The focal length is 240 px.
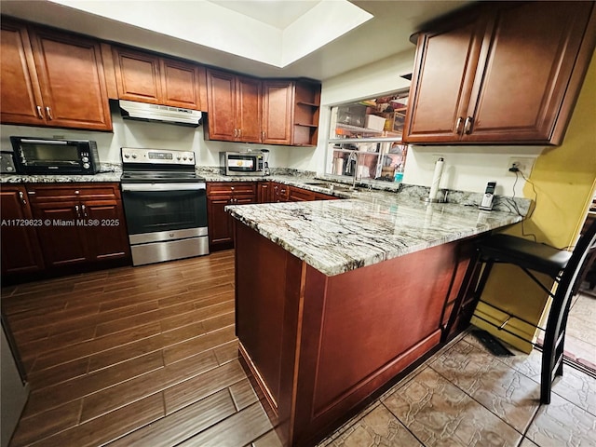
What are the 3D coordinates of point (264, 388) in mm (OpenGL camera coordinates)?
(-169, -844, -1205)

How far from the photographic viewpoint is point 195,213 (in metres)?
2.81

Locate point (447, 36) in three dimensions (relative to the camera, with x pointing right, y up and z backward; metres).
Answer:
(1.03, 1.29, -1.63)

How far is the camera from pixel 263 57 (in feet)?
8.76

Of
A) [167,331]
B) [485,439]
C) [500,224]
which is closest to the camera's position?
[485,439]

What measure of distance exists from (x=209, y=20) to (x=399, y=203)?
99.6 inches

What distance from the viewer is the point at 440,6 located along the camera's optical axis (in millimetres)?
1536

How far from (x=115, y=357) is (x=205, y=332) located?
52cm

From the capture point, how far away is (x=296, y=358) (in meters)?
0.87

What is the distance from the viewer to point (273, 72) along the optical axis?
298 cm

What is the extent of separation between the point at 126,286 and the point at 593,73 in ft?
12.0

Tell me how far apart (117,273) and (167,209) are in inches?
32.0

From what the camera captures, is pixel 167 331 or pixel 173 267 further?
pixel 173 267

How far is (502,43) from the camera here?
140cm

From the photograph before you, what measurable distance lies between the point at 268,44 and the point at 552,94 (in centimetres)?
257

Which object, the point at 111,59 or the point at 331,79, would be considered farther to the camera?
the point at 331,79

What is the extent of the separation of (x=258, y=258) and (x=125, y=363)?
1.13 m

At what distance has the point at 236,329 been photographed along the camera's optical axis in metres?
1.51

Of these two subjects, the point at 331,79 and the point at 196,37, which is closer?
the point at 196,37

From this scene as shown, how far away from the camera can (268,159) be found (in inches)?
154

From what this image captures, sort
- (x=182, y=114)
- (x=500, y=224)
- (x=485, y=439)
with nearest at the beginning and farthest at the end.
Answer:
(x=485, y=439)
(x=500, y=224)
(x=182, y=114)

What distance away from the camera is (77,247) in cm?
232

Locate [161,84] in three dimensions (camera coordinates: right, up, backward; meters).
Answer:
(-1.54, 1.58, -2.67)
